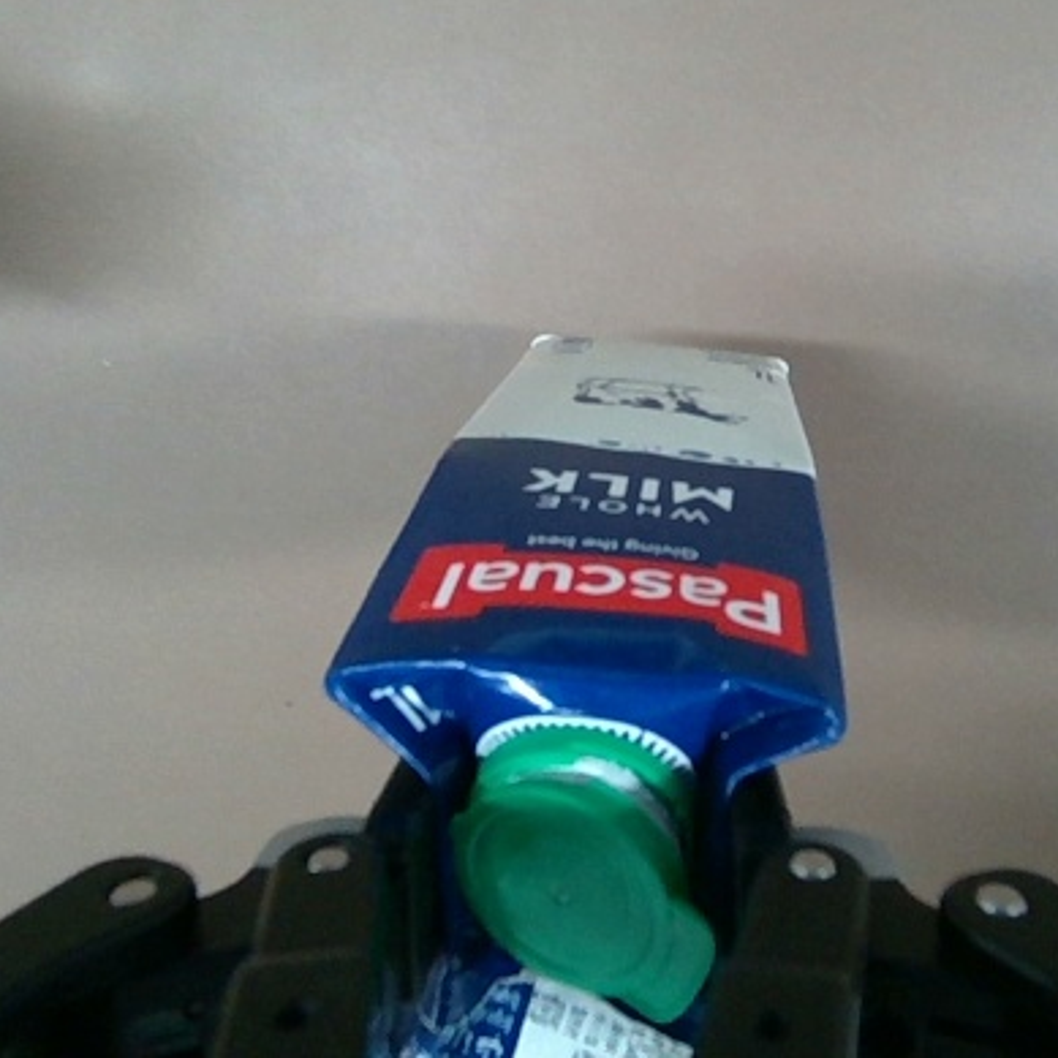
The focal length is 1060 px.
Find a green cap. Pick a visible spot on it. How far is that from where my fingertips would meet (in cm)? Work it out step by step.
Where the fingertips would meet: at (592, 815), depth ≈ 16.4 cm
Green cap: at (575, 820), depth ≈ 12.3 cm
Forward = object depth - fingertip depth = 12.3 - 16.4 = -4.1 cm
Right of the fingertips ≈ 0.1 cm
Down from the fingertips ≈ -1.5 cm
Straight-line distance = √(forward² + right² + down²) = √((-4.1)² + 0.1² + (-1.5)²) = 4.4 cm
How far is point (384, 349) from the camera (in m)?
0.427
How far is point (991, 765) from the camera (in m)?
0.456
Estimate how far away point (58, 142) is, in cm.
41.4
